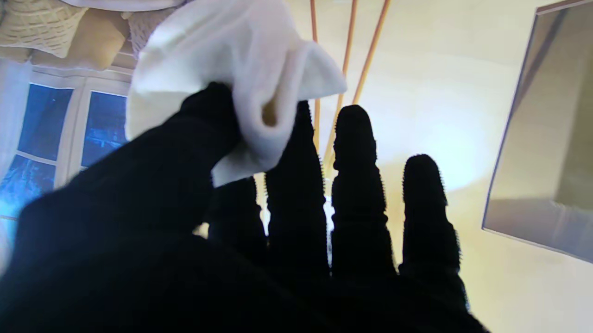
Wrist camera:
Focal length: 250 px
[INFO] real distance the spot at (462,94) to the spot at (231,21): 47.1 centimeters
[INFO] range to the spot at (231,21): 10.3 centimeters
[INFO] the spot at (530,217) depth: 42.8 centimeters
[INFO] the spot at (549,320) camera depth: 43.1 centimeters
